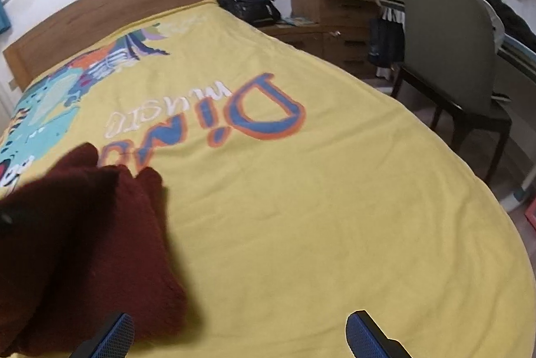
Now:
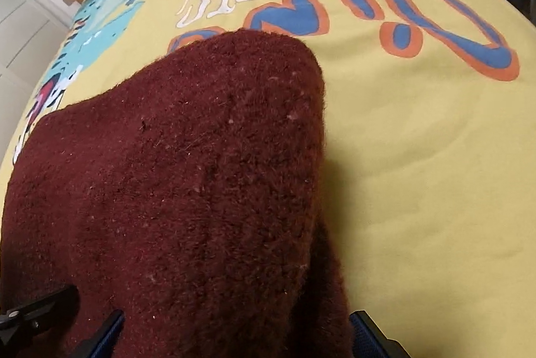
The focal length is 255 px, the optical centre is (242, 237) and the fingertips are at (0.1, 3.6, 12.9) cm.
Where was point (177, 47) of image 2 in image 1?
[106, 153]
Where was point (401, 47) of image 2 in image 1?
[217, 142]
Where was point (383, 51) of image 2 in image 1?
[208, 146]
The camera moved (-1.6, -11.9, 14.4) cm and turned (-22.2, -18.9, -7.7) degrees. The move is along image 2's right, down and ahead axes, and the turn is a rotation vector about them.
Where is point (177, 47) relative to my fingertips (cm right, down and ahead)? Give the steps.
In image 1: (106, 153)
Lens distortion: too large to triangulate
Depth ≈ 21.1 cm
Right of the camera ≈ -7.0 cm
Down from the camera ≈ -20.3 cm
Offset = (right, down, depth) − fingertips = (-7.0, -20.3, 21.1) − (0.1, 3.6, 12.9) = (-7.1, -23.9, 8.2) cm
If I closed now, would that point be between the fingertips? no
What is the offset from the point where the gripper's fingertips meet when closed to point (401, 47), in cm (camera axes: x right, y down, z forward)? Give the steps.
In image 1: (217, 142)
Lens distortion: too large to triangulate
Depth ≈ 11.0 cm
Right of the camera ≈ 10.8 cm
Down from the camera ≈ -12.8 cm
Offset = (right, down, depth) − fingertips = (10.8, -12.8, 11.0) − (0.1, 3.6, 12.9) = (10.7, -16.4, -1.9) cm
If I closed now, would that point be between the fingertips? no
